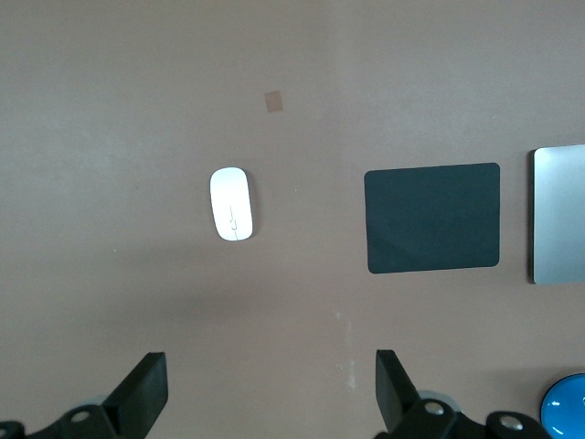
Measured left/right from the fingertips, the white mouse at (228, 187) sits 9 centimeters left.
